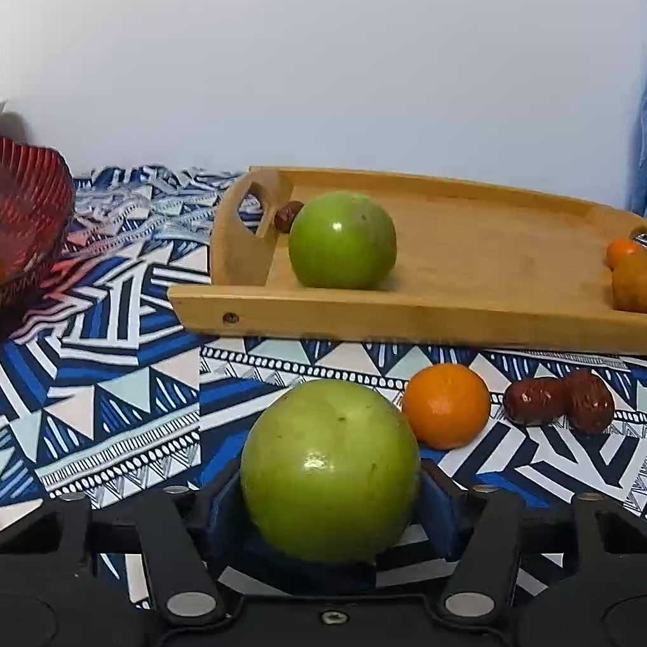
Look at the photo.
**Question:** Can you estimate how far the wooden tray near 492,265 is from the green apple near 330,463?
**Answer:** From the green apple near 330,463 to the wooden tray near 492,265 it is 0.24 m.

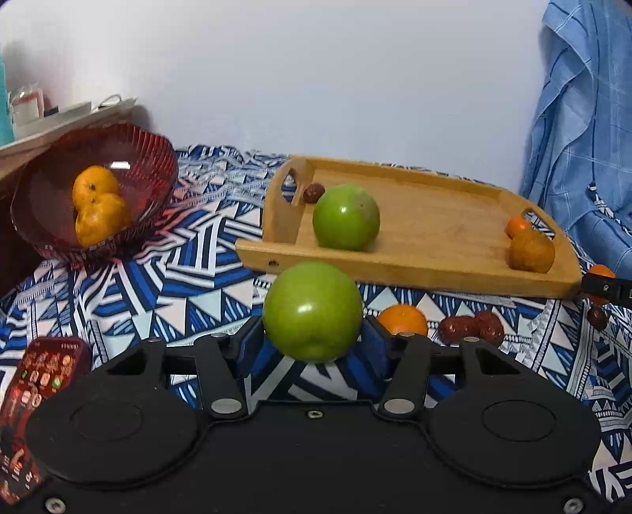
**Question:** Can you estimate how far the green apple near 312,306 is from the tangerine near 398,318?
**Answer:** From the tangerine near 398,318 to the green apple near 312,306 it is 0.08 m.

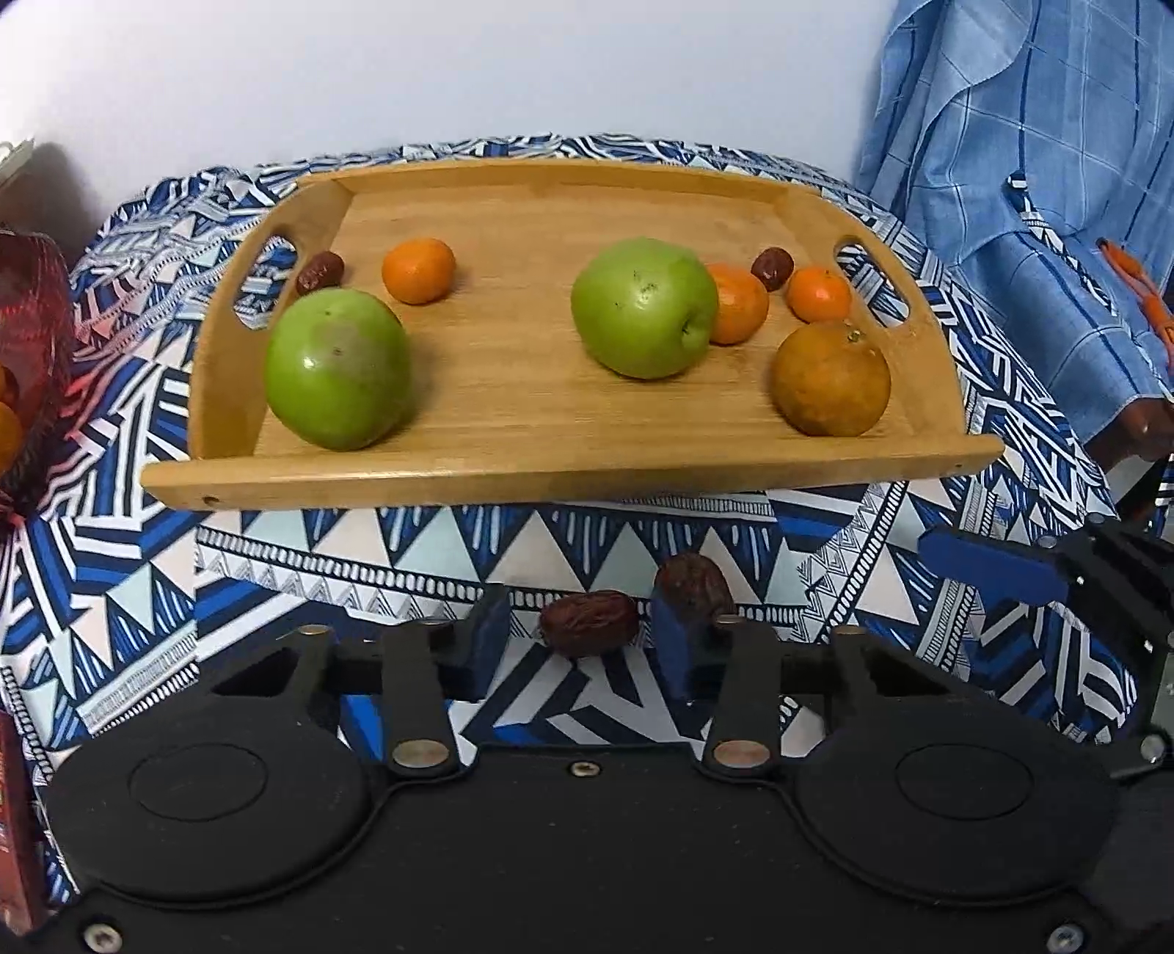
**Question:** Can you estimate how far the wooden tray near 519,415 is from the small orange near 422,266?
**Answer:** From the small orange near 422,266 to the wooden tray near 519,415 it is 0.09 m.

